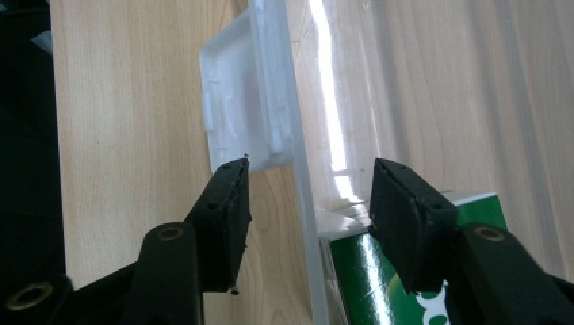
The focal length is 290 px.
Operator: Can you tell how far the point at (418,218) is from the camera?
A) 4.6 centimetres
B) 3.0 centimetres
C) 11.1 centimetres
D) 7.2 centimetres
Robot: D)
Operator: Looking at this photo, what's the depth of the point at (22,46)?
A) 12.0 centimetres
B) 6.0 centimetres
C) 24.1 centimetres
D) 48.2 centimetres
Robot: C)
Operator: Is it more than 40 centimetres from the camera to the point at (157,115)?
A) No
B) Yes
Robot: A)
Operator: Find the distance between the point at (271,67) and the camera.
A) 2.7 centimetres
B) 1.3 centimetres
C) 10.9 centimetres
D) 5.4 centimetres
Robot: C)
Operator: How far does the camera sit from the point at (405,172)?
A) 8.9 centimetres
B) 14.6 centimetres
Robot: A)
Operator: How far does the camera sit from the point at (253,249)?
A) 39.1 centimetres
B) 19.5 centimetres
C) 27.6 centimetres
D) 13.8 centimetres
Robot: B)
Operator: What distance is the point at (100,272) from the camera at?
A) 19.0 centimetres
B) 97.2 centimetres
C) 56.4 centimetres
D) 32.7 centimetres
Robot: A)
Operator: How far is the point at (100,272) from the point at (253,249)?
A) 22.9 centimetres
B) 10.1 centimetres
C) 15.2 centimetres
D) 6.7 centimetres
Robot: B)
